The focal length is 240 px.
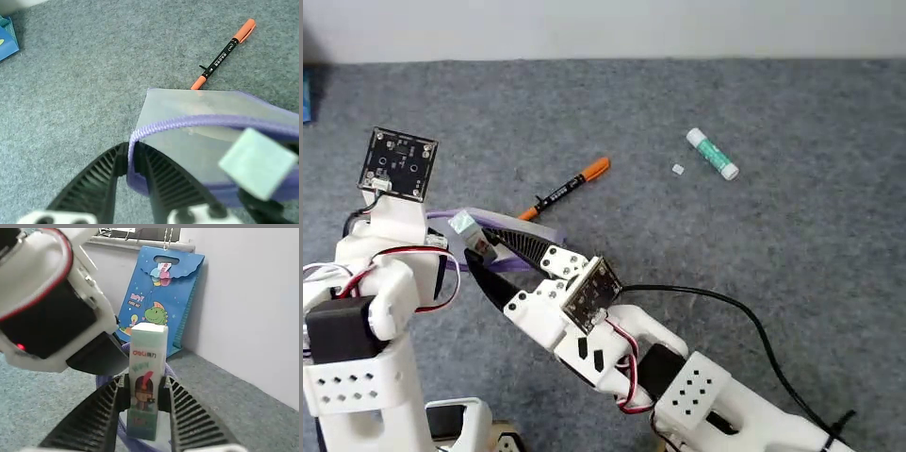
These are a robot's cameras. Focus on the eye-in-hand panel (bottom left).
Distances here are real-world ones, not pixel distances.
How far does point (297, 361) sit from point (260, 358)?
0.233 ft

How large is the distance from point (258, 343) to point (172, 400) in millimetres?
454

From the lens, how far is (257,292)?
485mm

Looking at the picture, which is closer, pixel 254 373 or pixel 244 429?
pixel 244 429

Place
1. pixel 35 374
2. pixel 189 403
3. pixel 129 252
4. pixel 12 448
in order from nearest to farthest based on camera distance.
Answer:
1. pixel 189 403
2. pixel 12 448
3. pixel 35 374
4. pixel 129 252

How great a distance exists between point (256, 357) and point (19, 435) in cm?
45.7

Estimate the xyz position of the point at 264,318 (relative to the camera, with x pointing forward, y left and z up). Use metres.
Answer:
(0.483, -0.234, 0.044)

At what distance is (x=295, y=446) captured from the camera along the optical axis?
1.127 ft

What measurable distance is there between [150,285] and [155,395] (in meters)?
0.530

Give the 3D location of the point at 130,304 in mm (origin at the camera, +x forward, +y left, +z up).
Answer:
(651, 53, 99)

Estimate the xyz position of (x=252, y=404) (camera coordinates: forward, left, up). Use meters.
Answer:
(0.424, -0.182, -0.115)

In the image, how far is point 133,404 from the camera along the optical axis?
127 mm

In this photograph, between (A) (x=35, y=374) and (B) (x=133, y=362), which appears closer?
(B) (x=133, y=362)

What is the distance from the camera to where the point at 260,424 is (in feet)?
1.254

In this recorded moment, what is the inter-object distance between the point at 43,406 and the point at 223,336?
1.330ft

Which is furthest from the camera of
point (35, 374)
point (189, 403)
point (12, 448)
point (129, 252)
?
point (129, 252)

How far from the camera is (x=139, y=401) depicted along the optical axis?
127mm

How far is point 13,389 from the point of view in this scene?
17.07 inches

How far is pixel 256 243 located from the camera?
473mm

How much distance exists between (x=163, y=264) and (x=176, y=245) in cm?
6.1

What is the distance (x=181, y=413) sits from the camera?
98 mm

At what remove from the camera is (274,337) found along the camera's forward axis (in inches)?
18.68
